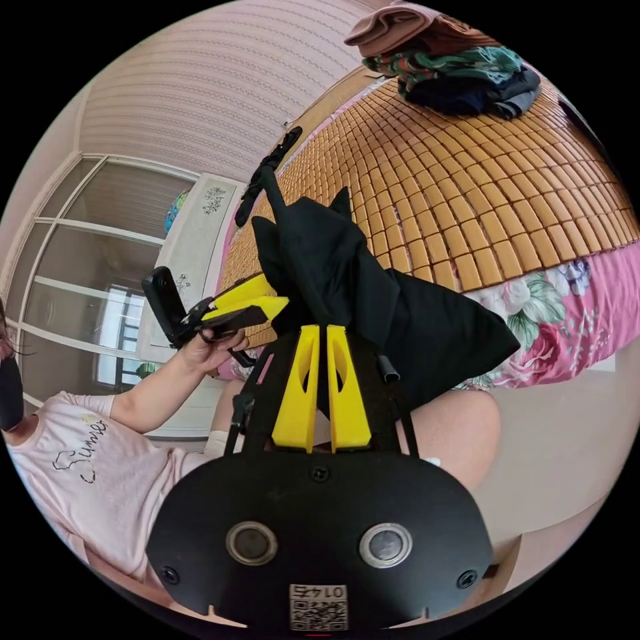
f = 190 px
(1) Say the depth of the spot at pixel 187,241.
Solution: 43.7 inches.
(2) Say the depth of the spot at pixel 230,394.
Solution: 20.1 inches.
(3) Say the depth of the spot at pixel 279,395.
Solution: 2.8 inches.
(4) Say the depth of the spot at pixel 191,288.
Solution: 43.1 inches.
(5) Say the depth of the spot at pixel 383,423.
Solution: 2.4 inches.
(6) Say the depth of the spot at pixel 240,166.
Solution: 50.3 inches.
